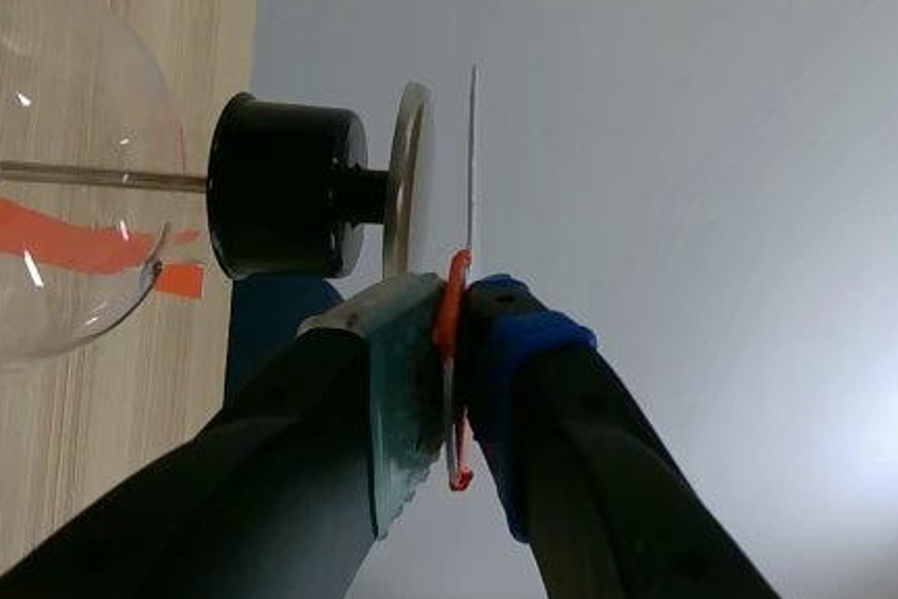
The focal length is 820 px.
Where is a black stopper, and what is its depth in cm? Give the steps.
Location: (294, 192)
Opposite edges: (296, 105), (296, 273)
Apparent size = 273 − 105 = 168 px
Real size ≈ 3.5 cm
Distance from the camera = focal length × real size ÷ apparent size = 820 × 3.5 ÷ 168 = 17.1 cm
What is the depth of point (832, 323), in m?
1.52
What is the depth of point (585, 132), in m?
1.19
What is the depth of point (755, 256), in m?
1.39
